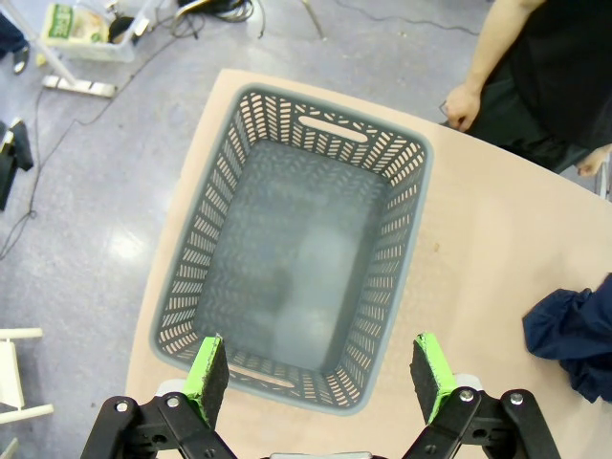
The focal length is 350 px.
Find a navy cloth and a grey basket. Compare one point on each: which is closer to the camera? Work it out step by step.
Navy cloth: pixel (568, 325), depth ≈ 41.0 cm
Grey basket: pixel (292, 255), depth ≈ 45.1 cm
Comparison: 41.0 < 45.1
Closer to the camera: navy cloth
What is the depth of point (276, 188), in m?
0.46
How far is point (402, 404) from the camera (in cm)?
43.3
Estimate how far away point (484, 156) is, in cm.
49.1
